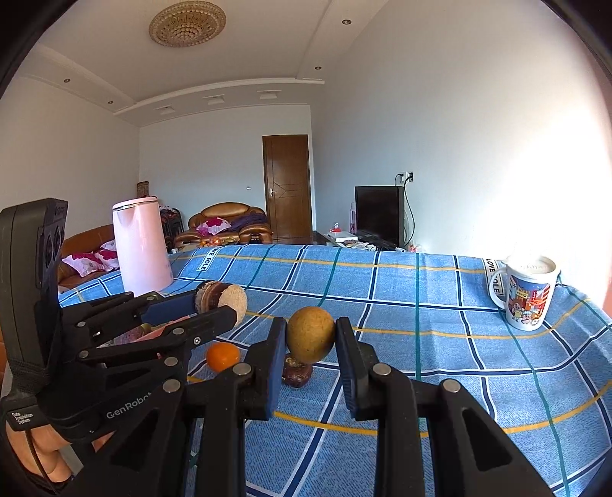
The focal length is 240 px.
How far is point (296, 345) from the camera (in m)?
0.109
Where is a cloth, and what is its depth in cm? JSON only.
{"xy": [466, 342], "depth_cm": 23.9}
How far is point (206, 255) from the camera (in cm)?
55.4
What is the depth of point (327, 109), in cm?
305.1
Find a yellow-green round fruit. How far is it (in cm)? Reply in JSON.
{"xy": [311, 335], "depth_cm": 10.8}
